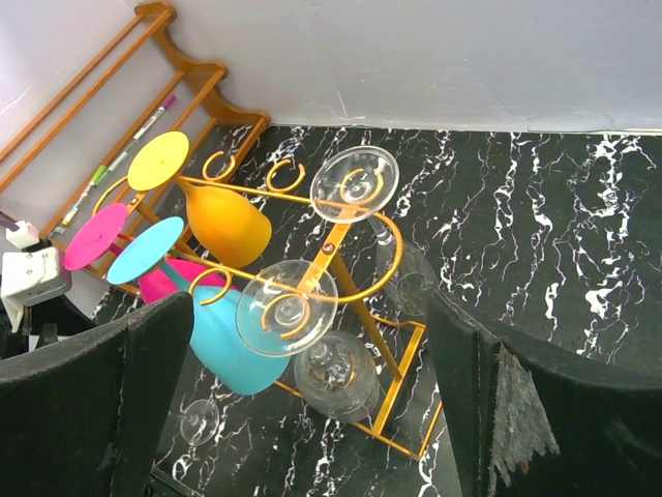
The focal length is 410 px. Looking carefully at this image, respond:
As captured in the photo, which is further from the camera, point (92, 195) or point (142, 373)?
point (92, 195)

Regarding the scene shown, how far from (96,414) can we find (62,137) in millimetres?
838

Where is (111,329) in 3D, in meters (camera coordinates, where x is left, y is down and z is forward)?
(0.054, 0.019, 0.099)

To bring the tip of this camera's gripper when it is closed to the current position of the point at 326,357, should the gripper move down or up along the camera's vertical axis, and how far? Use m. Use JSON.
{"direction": "down", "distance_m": 0.067}

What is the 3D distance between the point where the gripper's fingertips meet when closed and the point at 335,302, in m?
0.11

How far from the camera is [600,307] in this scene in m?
0.51

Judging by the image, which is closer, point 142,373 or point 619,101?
point 142,373

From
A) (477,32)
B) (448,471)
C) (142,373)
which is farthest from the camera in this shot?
(477,32)

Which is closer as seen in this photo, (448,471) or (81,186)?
(448,471)

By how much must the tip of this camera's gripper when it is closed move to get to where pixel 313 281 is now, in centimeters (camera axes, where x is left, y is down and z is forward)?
(0.4, 0.2, 12.2)

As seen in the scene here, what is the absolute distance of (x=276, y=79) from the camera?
0.84m

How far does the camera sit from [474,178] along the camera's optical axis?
67.7 centimetres

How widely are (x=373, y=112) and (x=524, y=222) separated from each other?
37.5 centimetres

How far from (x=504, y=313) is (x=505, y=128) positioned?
34.2 centimetres

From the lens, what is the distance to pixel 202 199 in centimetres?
45.1

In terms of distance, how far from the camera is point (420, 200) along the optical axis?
69.2 cm

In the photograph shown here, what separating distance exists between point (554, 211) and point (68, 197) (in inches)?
33.73

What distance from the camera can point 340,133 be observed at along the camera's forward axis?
0.85 m

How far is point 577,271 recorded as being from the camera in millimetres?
544

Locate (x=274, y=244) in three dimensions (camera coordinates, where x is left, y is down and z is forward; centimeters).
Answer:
(10.6, -1.4, 75.3)

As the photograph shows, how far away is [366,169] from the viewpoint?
0.993 ft

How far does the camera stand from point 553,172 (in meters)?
0.63

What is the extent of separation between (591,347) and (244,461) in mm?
481

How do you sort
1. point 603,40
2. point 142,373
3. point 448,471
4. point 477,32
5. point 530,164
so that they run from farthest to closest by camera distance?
point 530,164 → point 477,32 → point 603,40 → point 448,471 → point 142,373

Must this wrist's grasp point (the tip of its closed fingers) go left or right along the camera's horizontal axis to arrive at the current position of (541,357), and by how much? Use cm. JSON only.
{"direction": "right", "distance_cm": 5.1}

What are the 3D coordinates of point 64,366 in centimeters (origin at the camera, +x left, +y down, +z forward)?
(5.1, 2.2, 7.7)

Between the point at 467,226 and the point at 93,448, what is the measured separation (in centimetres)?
61.7
